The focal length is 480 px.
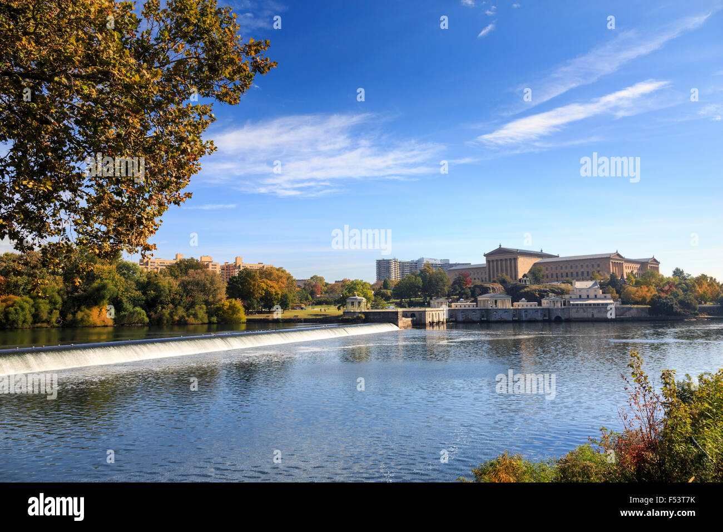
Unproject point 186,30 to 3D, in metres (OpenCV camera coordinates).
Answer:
(-4.71, -6.32, 12.84)

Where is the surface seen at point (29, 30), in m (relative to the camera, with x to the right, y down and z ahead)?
(-7.90, -5.59, 11.38)

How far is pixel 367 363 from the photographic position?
1558 inches

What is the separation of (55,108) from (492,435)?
17168 mm

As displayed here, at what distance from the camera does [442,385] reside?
28.4m

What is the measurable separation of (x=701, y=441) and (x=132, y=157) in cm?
1530

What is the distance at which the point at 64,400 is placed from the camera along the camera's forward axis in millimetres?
23219

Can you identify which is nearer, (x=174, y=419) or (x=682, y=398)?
(x=682, y=398)

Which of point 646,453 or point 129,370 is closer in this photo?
point 646,453

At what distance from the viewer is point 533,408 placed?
22.0 meters

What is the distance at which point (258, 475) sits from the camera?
44.6 feet

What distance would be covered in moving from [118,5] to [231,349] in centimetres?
3834

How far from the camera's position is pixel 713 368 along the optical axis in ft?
115

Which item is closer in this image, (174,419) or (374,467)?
(374,467)

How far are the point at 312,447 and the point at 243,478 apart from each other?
3.28 m

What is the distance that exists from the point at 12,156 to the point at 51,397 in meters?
16.5

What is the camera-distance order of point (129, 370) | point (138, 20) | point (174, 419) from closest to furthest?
point (138, 20) < point (174, 419) < point (129, 370)

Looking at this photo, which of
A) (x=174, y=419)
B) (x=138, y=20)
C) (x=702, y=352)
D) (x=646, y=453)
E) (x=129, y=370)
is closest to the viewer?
(x=646, y=453)

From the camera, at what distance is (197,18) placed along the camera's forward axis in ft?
41.3

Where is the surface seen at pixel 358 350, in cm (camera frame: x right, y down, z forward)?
(-32, 889, 5022)

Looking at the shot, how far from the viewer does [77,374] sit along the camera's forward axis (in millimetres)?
30453

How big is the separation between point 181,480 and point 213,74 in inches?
444

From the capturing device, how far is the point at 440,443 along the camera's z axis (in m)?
16.6
